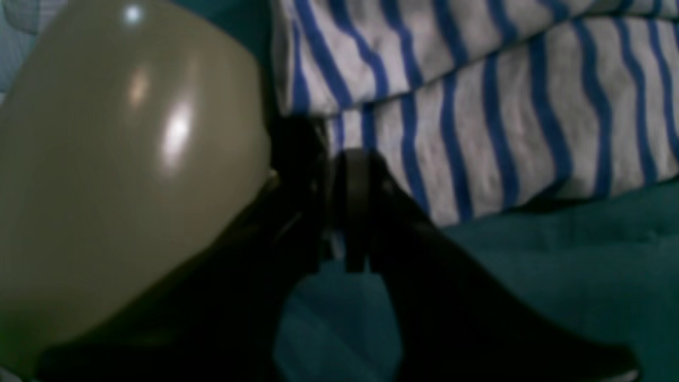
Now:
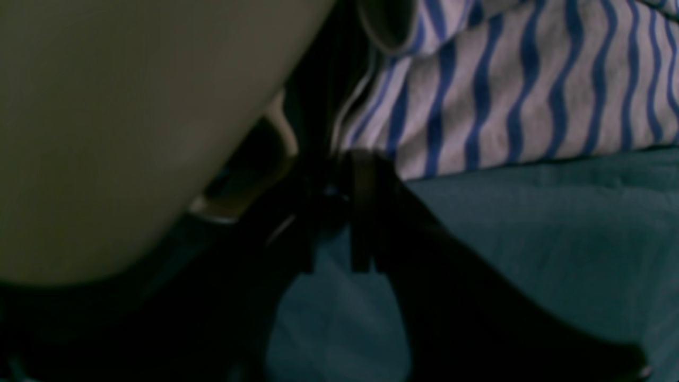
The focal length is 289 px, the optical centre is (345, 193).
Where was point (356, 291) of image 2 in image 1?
[361, 362]
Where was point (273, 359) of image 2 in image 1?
out of view
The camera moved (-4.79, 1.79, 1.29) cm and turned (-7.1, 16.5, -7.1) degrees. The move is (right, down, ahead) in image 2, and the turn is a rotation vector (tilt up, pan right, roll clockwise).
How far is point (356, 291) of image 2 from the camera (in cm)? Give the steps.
Match in image 1: (361, 362)
Lens distortion: small
Corrected for the turn = (361, 362) rotated by (7.1, -16.5, 7.1) degrees = (260, 317)
Disparity in x = 260 − 356 = -96 px
Pixels from centre = 260 − 345 = -85 px
Depth = (focal length × move right − pixels from centre × move ahead) ÷ disparity = (289 × (-4.79) − (-85) × 1.29) ÷ (-96) = (-1384.31 − (-109.65)) ÷ (-96) = -1274.66 ÷ (-96) = 13.3 cm
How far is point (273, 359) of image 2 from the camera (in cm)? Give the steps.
Match in image 1: out of view, so can't triangulate
Depth by eye ≈ 13.0 cm
